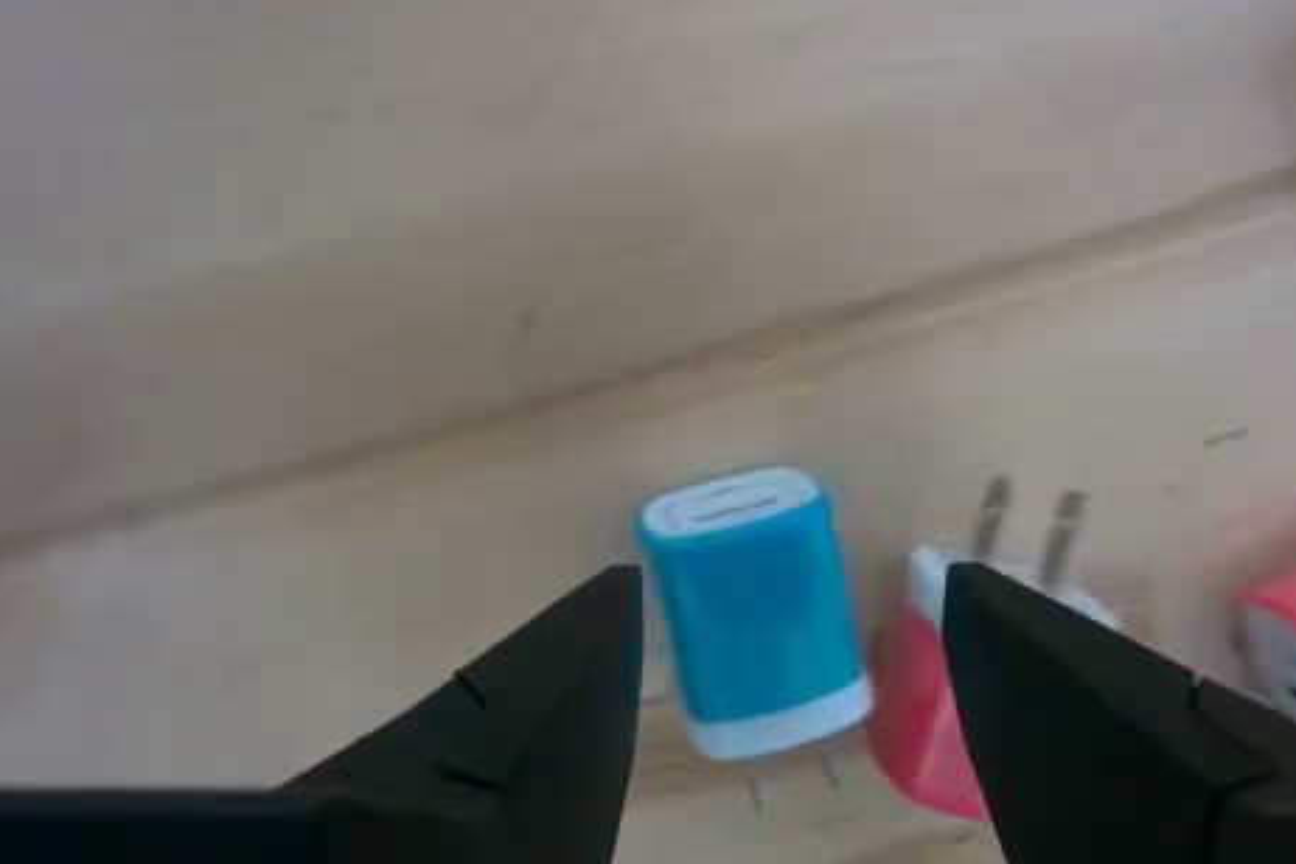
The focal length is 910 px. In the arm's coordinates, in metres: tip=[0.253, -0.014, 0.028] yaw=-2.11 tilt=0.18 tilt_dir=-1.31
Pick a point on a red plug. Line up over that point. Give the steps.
Red plug: pixel (924, 722)
Going straight down, the gripper lands at: (779, 556)
Error right in the picture ~ 0.024 m
Error up in the picture ~ -0.029 m
Picture right, in the arm's axes = (cos(yaw), sin(yaw)) = (cos(-2.11), sin(-2.11)) = (-0.513, -0.858)
Picture up, in the arm's axes = (-sin(yaw), cos(yaw)) = (0.858, -0.513)
Move = error right * picture right + error up * picture up = 0.024 * (-0.513, -0.858) + (-0.029) * (0.858, -0.513) = (-0.037, -0.006) m
New position = tip + move = (0.253, -0.014) + (-0.037, -0.006) = (0.216, -0.020) m
Length of the move = sqrt((-0.037)**2 + (-0.006)**2) = 0.037 m
Lined up already (within 0.02 m)? 0.037 >= 0.02, so no
